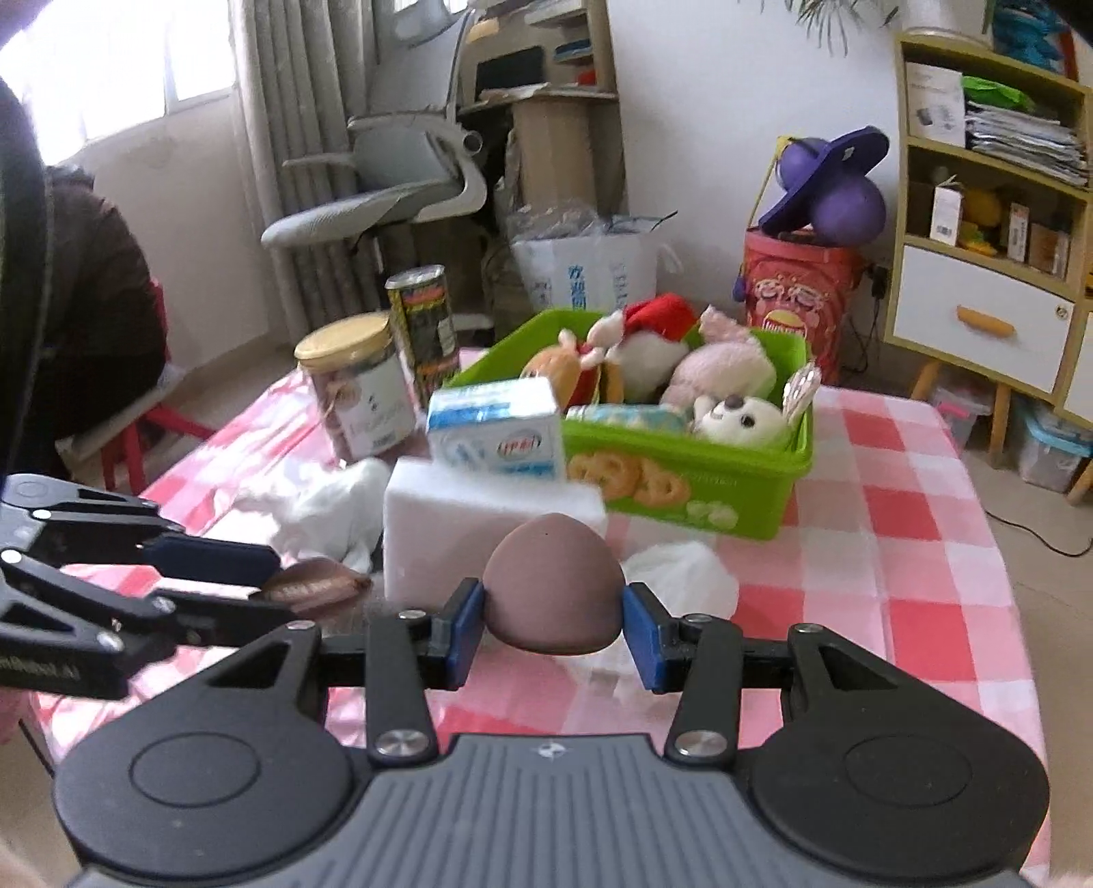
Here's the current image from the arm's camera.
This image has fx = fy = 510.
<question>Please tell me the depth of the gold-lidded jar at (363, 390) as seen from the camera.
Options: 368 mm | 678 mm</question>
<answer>368 mm</answer>
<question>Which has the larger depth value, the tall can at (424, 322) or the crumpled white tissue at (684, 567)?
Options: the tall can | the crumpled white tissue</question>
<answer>the tall can</answer>
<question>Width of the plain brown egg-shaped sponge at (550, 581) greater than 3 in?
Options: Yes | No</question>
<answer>No</answer>
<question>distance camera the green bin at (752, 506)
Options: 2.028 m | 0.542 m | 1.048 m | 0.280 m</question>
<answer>0.280 m</answer>
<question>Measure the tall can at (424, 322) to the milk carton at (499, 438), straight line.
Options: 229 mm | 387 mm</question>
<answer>229 mm</answer>
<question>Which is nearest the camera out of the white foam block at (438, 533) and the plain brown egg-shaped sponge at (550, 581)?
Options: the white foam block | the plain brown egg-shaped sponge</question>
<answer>the plain brown egg-shaped sponge</answer>
